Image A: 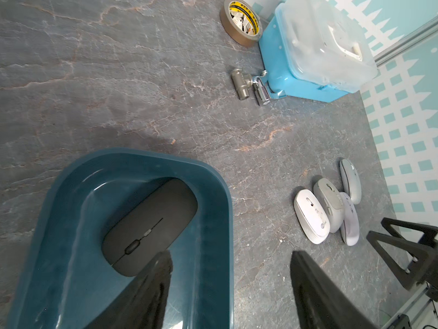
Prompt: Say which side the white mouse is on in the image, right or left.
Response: Right.

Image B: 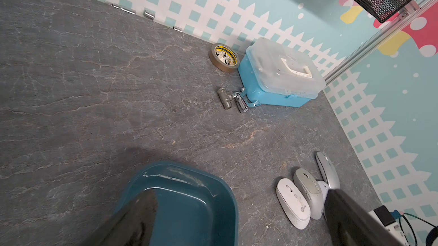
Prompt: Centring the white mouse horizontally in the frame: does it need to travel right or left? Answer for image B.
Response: Left.

